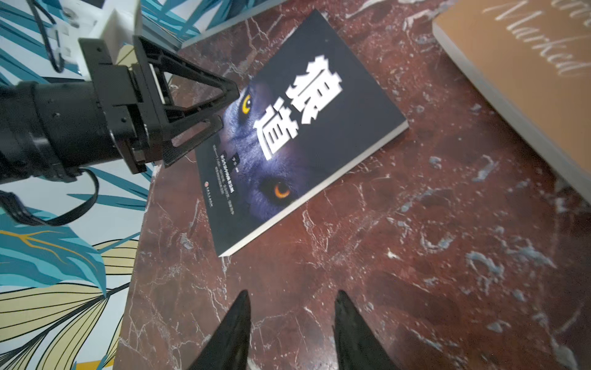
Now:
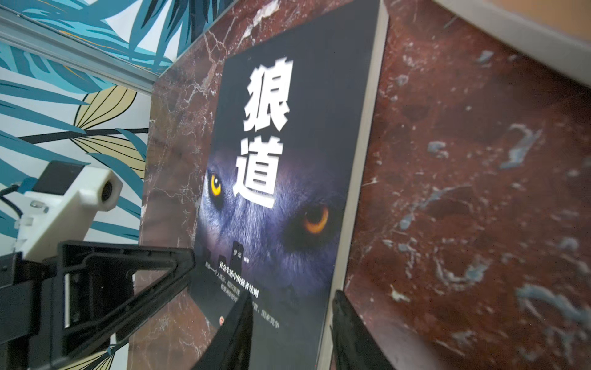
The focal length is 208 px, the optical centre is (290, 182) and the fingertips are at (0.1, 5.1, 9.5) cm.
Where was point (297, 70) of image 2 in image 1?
[342, 94]
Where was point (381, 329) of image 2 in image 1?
[376, 276]
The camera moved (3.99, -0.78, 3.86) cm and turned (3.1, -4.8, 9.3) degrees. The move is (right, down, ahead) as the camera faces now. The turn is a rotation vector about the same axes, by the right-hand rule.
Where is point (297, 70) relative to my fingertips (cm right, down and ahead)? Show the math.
In image 1: (342, 94)
Lens distortion: small
Corrected for the turn = (342, 94) rotated by (-3.1, 4.8, -9.3) degrees = (345, 97)
Disparity in x = 345 − 297 = 48 px
Pixels from centre = 345 − 290 = 55 px
Depth = (focal length × move right − pixels from centre × move ahead) ÷ disparity = (208 × 3.99 − 55 × 3.86) ÷ 48 = (829.92 − 212.3) ÷ 48 = 617.62 ÷ 48 = 12.9 cm
Right of the camera ≈ 0.5 cm
Down from the camera ≈ -6.4 cm
Offset = (right, down, depth) − fingertips = (0.5, -6.4, 12.9) − (0.1, 5.1, 9.5) = (0.4, -11.5, 3.4) cm
Would closing now pinch that exact spot? no
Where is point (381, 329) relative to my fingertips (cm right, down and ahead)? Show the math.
In image 1: (376, 276)
Lens distortion: small
Corrected for the turn = (376, 276) rotated by (-3.1, 4.8, -9.3) degrees = (416, 276)
Disparity in y = 276 − 329 = -53 px
Pixels from centre = 276 − 182 = 94 px
Depth = (focal length × move down − pixels from centre × move ahead) ÷ disparity = (208 × (-0.78) − 94 × 3.86) ÷ (-53) = (-162.24 − 362.84) ÷ (-53) = -525.08 ÷ (-53) = 9.9 cm
Right of the camera ≈ 4.4 cm
Down from the camera ≈ 6.5 cm
Offset = (right, down, depth) − fingertips = (4.4, 6.5, 9.9) − (0.1, 5.1, 9.5) = (4.3, 1.4, 0.4) cm
Would closing now pinch that exact spot? maybe
